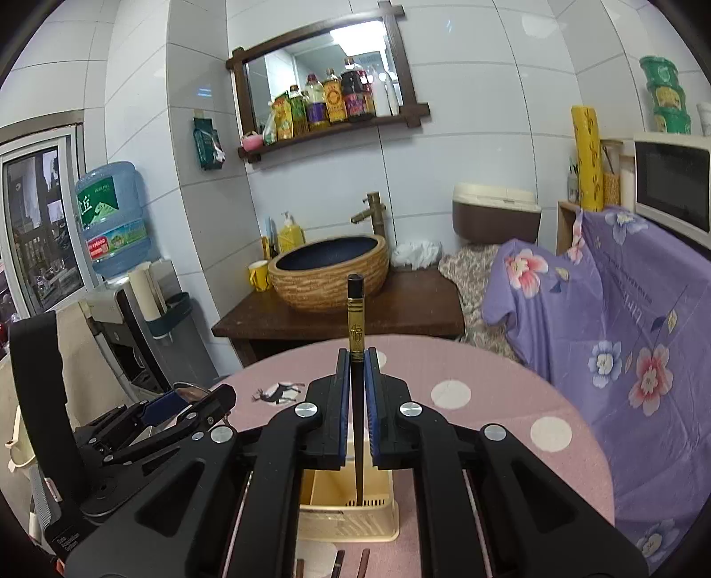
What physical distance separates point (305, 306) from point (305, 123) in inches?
26.33

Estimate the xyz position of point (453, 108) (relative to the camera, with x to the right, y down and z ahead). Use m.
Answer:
(0.357, -0.653, 0.803)

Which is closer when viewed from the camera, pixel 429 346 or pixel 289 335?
pixel 429 346

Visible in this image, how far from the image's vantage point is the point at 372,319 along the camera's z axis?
715mm

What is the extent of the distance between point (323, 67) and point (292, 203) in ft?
1.992

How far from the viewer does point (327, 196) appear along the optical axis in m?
1.049

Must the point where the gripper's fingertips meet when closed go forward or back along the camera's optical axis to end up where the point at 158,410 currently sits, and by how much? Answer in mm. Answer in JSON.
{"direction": "forward", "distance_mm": 21}

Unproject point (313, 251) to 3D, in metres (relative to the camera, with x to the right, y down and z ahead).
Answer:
(-0.161, -0.130, 1.008)

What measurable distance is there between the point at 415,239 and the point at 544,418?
834 millimetres

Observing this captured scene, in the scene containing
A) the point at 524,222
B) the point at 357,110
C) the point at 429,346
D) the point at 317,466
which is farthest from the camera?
the point at 357,110

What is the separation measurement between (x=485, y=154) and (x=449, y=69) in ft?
1.193

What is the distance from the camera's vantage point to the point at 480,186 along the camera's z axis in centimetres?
74.1

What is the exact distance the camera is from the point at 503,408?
1.204 ft

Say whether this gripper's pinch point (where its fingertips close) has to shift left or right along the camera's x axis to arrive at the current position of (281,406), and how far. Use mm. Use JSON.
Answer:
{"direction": "left", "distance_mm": 145}

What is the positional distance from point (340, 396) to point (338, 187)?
103.5 cm

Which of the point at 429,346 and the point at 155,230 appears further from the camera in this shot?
the point at 155,230

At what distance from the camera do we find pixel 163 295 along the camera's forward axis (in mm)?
803

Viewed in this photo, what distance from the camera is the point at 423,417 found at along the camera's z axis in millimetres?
70

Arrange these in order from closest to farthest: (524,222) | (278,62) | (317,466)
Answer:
1. (317,466)
2. (524,222)
3. (278,62)

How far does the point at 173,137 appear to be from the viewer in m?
0.653

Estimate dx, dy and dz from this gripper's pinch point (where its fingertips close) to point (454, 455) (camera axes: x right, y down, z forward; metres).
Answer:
(0.023, 0.004, -0.075)

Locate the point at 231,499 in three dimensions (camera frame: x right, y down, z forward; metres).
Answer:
(-0.030, 0.051, 0.045)

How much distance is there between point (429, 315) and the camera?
2.238 feet

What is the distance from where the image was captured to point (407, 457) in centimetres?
6.0

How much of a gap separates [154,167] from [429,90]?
1.029 m

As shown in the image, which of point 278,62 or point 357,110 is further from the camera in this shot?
point 278,62

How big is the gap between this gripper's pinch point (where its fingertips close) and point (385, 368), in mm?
425
